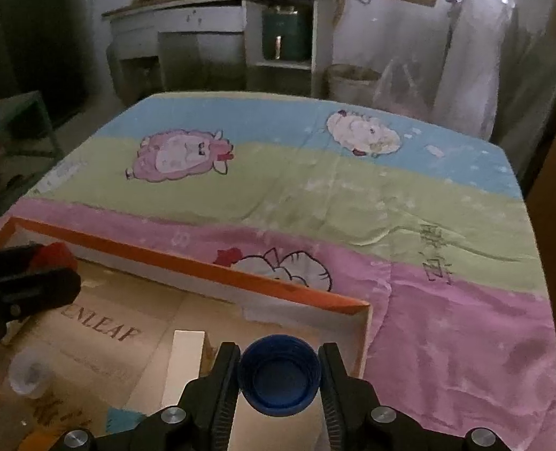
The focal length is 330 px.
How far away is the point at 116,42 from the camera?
1554 mm

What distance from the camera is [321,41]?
1.370 metres

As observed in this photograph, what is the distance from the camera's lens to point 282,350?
0.382ft

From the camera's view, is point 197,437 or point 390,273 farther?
point 390,273

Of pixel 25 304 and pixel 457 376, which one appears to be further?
pixel 457 376

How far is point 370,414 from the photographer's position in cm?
6.9

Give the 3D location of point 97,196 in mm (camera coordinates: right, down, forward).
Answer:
(-178, -34, 291)

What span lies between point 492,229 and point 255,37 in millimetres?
1523

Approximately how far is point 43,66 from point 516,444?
2.853 m

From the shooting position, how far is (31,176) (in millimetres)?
1342

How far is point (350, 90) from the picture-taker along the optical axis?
58.49 inches

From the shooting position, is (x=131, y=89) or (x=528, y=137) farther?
(x=131, y=89)

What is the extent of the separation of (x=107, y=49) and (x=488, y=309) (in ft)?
7.861

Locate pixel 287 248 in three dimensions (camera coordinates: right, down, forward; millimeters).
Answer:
(7, 16, 229)

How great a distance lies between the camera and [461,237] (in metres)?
0.241

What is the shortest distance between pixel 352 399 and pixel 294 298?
0.311ft

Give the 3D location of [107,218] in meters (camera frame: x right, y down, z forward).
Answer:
(-0.150, -0.010, 0.265)

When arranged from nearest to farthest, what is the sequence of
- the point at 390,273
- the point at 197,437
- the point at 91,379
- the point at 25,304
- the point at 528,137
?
the point at 197,437 → the point at 25,304 → the point at 91,379 → the point at 390,273 → the point at 528,137

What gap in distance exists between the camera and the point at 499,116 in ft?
3.612

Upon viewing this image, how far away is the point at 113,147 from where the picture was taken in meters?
0.364

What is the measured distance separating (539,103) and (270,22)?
1.204 meters

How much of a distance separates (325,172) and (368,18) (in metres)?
1.677

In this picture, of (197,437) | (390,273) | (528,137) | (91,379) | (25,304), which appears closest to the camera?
(197,437)
